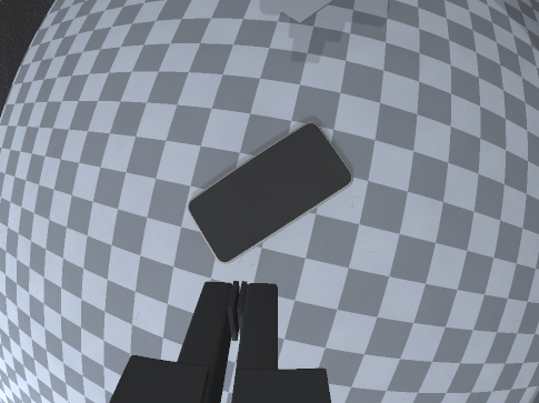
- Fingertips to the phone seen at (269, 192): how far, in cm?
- Approximately 15.3 cm.
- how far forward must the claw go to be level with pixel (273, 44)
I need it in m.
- About 0.227 m.
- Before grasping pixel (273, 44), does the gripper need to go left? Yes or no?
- No
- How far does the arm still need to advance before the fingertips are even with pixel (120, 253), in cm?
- 14.9 cm ahead.
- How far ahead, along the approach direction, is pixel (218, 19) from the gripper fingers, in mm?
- 253 mm.
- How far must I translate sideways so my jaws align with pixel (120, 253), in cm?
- Close to 15.5 cm to the left.
